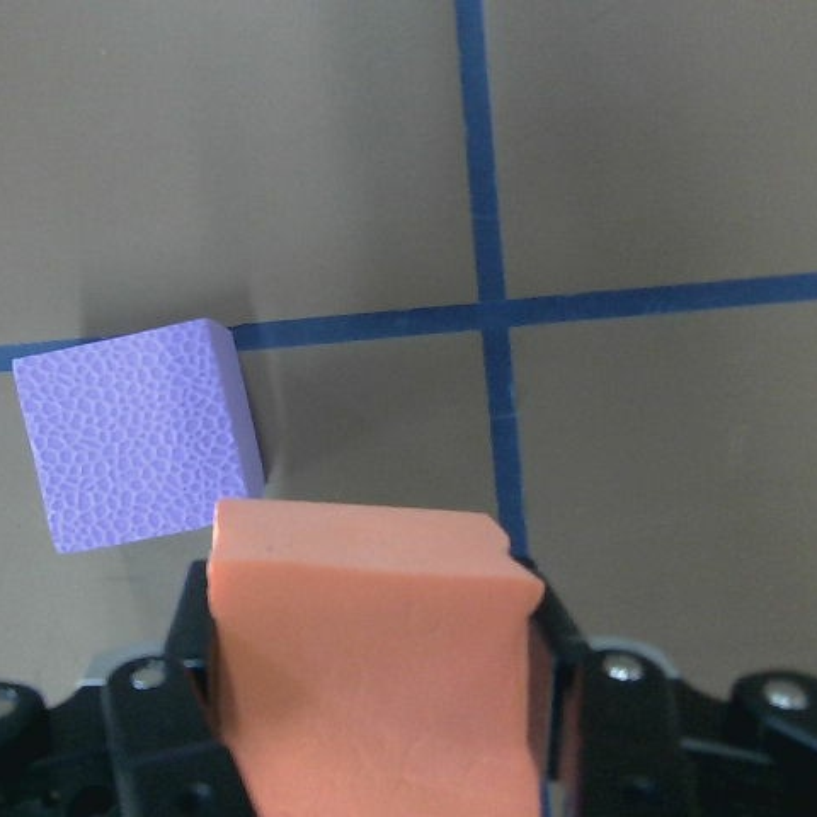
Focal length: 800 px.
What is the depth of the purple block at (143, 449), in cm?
23.5
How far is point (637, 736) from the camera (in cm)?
9.2
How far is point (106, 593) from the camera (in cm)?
29.7
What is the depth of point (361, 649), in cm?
13.0
